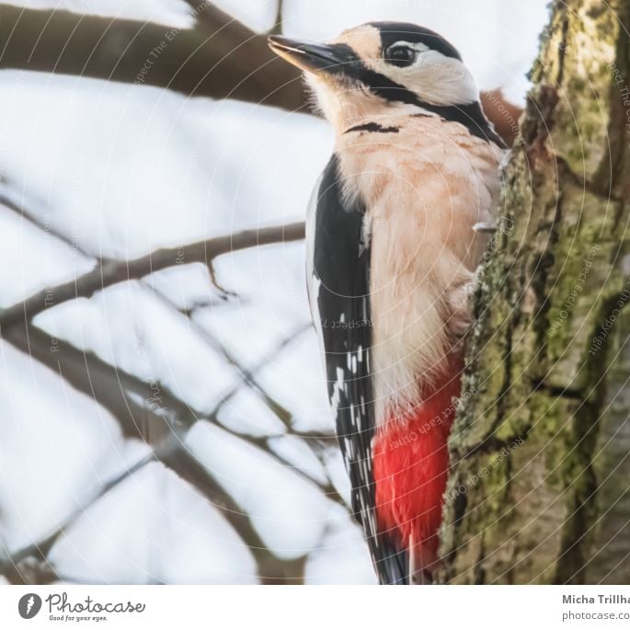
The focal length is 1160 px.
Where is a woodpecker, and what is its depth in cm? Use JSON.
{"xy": [397, 266], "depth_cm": 33.5}
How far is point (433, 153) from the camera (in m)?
0.34
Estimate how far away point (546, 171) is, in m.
0.28
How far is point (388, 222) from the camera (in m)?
0.34
